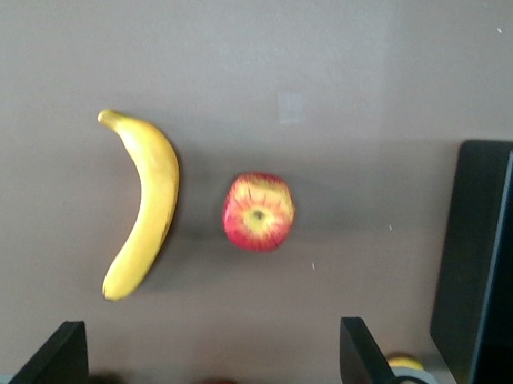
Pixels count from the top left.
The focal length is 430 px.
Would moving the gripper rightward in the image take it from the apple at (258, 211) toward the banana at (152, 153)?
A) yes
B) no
B) no
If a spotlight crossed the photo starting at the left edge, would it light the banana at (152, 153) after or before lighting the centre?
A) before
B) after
A) before
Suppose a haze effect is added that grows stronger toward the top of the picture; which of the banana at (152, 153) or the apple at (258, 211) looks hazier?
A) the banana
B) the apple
A) the banana
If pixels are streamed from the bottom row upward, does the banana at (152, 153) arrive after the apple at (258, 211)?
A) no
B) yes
B) yes
